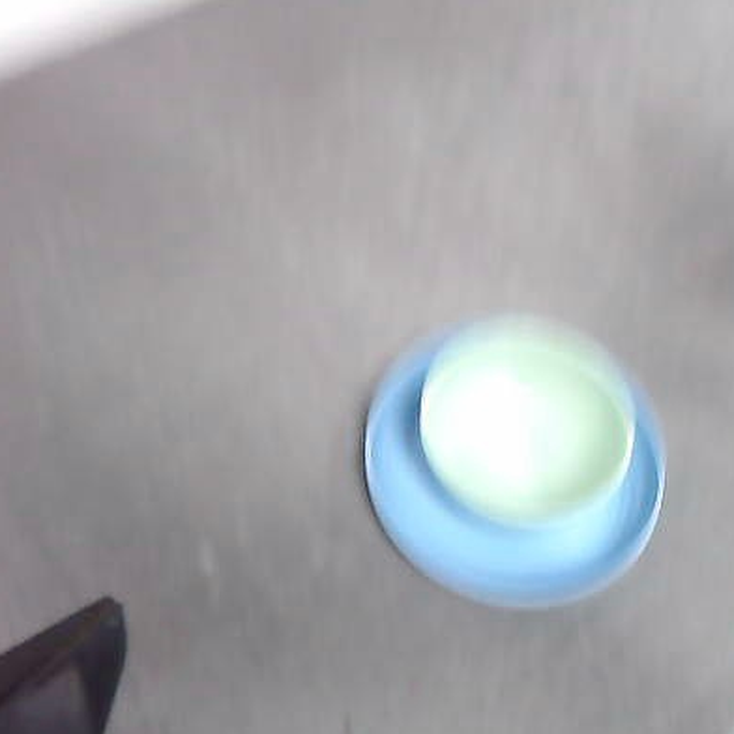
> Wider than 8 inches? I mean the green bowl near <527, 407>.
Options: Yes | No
No
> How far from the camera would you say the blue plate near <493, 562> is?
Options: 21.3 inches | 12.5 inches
21.3 inches
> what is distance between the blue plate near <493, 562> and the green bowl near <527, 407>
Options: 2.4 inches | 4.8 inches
4.8 inches
